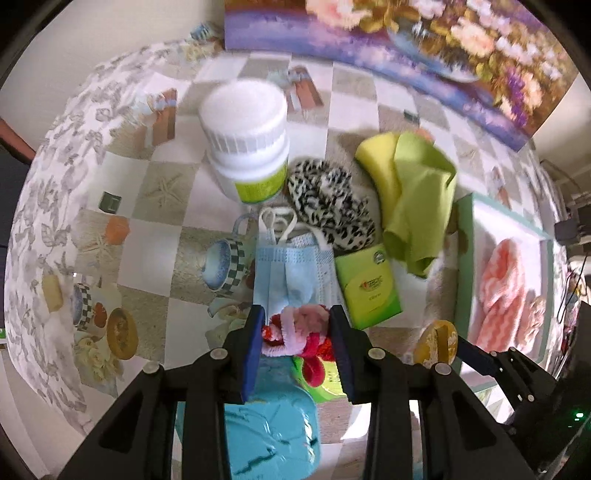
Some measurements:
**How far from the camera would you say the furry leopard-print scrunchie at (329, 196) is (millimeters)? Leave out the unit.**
168

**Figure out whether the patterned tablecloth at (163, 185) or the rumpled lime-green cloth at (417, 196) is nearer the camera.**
rumpled lime-green cloth

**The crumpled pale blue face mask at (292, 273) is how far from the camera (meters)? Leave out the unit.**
0.173

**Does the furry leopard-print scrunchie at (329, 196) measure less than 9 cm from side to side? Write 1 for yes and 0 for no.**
1

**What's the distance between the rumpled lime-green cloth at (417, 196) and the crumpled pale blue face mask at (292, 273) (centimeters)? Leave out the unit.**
12.3

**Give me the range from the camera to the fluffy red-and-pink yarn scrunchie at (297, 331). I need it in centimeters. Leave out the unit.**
10.4

